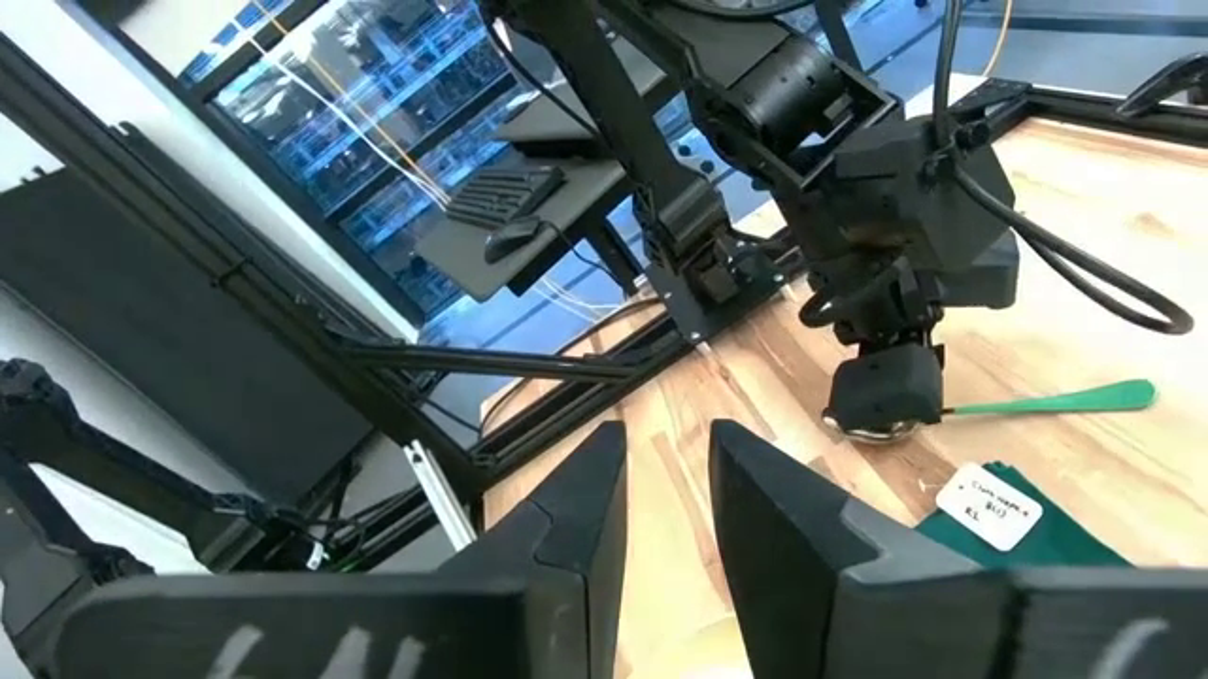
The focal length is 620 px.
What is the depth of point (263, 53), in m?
3.189
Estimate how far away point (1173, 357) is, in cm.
39.2
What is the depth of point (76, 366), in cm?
249.2
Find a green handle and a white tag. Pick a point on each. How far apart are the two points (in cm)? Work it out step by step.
Green handle: at (1129, 395), depth ≈ 38.9 cm
White tag: at (978, 500), depth ≈ 38.1 cm
Gap in the image plane ≈ 12.1 cm
Depth gap = 38.9 - 38.1 = 0.8 cm
Total distance = √(gap in the image plane² + depth gap²) = √(12.1² + 0.8²) = 12.1 cm
